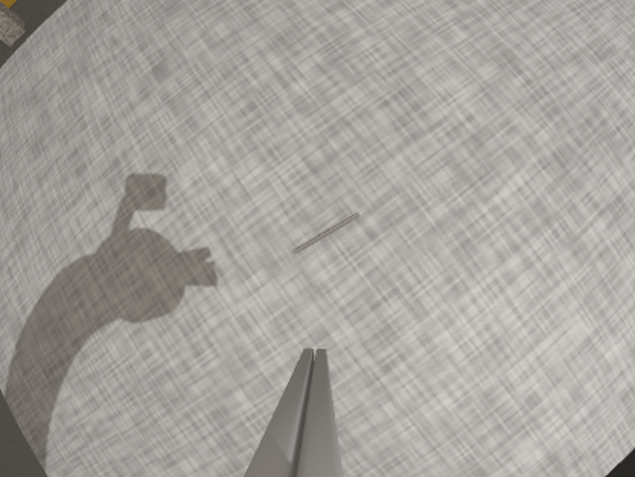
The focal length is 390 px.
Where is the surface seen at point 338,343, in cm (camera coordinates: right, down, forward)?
(1.7, 8.7, 31.5)

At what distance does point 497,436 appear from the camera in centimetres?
28.7

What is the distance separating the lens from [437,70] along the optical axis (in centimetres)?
32.9

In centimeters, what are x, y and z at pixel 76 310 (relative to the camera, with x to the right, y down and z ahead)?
(-25.3, 7.7, 35.3)

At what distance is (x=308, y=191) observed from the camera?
333 mm

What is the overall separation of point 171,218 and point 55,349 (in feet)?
0.684

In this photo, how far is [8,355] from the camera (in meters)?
0.362

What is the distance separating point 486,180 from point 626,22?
30.0cm

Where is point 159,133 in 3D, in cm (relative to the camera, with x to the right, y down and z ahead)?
(-16.0, -10.3, 36.0)

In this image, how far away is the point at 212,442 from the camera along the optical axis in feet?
1.049

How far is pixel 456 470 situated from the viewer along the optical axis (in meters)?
0.289

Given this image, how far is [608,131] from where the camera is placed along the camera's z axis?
300mm

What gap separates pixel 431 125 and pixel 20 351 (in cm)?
51.6

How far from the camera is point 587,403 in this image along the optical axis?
277 mm

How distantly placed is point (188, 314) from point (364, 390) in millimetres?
168

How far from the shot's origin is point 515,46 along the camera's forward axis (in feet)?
1.055
